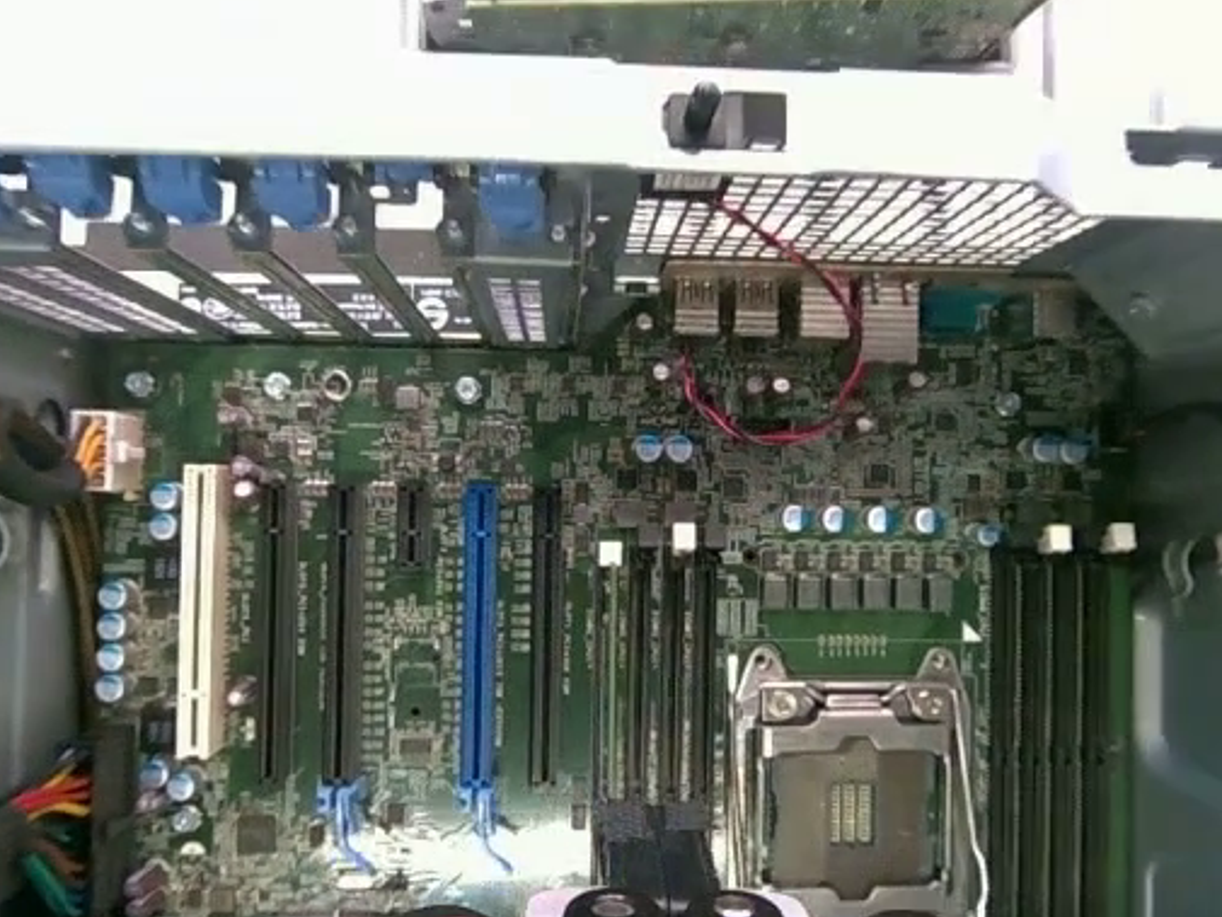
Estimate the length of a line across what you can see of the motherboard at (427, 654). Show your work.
Physical size ~ 27.5 cm
Edges: (101, 677), (999, 615)
Size in the image = sqrt((999 - 101)**2 + (677 - 615)**2) = 900 px
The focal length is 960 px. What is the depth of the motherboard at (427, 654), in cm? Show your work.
Depth = focal length * physical size / size in the image = 960 * 27.5 / 900 = 29.3 cm
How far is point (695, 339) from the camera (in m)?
0.297
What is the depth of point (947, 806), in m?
0.292
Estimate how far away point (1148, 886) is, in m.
0.294
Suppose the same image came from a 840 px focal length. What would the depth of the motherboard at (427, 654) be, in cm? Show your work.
Depth = focal length * physical size / size in the image = 840 * 27.5 / 900 = 25.7 cm
